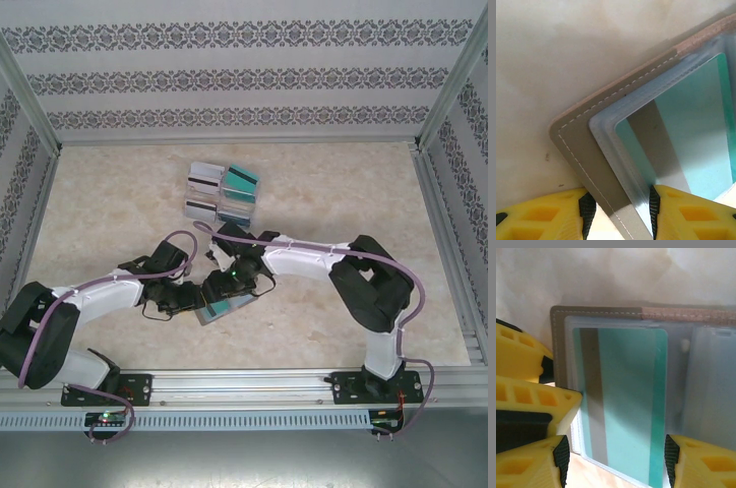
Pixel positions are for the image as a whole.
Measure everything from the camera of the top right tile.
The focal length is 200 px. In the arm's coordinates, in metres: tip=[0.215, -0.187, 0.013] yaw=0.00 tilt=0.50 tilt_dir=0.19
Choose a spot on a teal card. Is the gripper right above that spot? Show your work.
Teal card: at (696, 130)
Going straight down, the gripper lands at: (619, 193)
Error right in the picture ≈ 0.035 m
Error up in the picture ≈ 0.029 m
Picture right, in the arm's axes = (cos(yaw), sin(yaw)) = (cos(0.00), sin(0.00)) = (1.000, 0.000)
Picture up, in the arm's axes = (-sin(yaw), cos(yaw)) = (0.000, 1.000)
Move = error right × picture right + error up × picture up = 0.035 × (1.000, 0.000) + 0.029 × (0.000, 1.000) = (0.035, 0.029) m
Goal = tip + move = (0.215, -0.187) + (0.035, 0.029) = (0.250, -0.158) m
Distance to move = √(0.035² + 0.029²) = 0.045 m
Lined up (within 0.02 m)? 0.045 ≥ 0.02, so no
